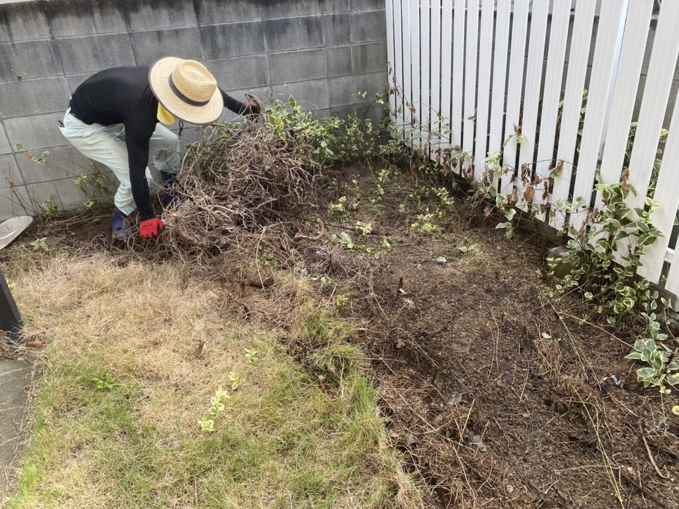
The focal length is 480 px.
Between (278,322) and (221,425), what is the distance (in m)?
0.71

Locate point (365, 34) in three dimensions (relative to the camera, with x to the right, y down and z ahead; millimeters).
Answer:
(230, -1928, 4227)

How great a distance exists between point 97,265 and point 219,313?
3.72 feet

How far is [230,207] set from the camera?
3293 mm

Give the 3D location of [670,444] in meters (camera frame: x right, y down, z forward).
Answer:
(1.26, 0.72, 1.84)

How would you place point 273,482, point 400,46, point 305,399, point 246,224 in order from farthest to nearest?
1. point 400,46
2. point 246,224
3. point 305,399
4. point 273,482

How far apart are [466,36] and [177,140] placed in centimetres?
232

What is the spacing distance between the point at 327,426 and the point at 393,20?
343 centimetres

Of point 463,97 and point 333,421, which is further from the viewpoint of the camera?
point 463,97

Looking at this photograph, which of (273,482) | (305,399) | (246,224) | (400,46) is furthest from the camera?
(400,46)

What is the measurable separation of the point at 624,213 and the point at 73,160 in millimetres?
3927

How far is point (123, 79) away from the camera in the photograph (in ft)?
10.3

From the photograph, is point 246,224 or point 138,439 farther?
point 246,224

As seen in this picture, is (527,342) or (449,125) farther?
(449,125)

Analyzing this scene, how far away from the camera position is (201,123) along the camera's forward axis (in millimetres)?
3139

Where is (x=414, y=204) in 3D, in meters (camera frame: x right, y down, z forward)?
(0.58, -0.39, 3.73)

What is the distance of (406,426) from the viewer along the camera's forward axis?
2.04m

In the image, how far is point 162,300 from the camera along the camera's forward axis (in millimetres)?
2932

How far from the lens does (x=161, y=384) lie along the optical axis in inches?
93.0

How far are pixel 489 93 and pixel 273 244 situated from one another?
1734mm

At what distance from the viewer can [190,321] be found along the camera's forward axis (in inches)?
108

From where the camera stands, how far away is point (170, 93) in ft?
9.96

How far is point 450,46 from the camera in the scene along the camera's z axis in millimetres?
3439
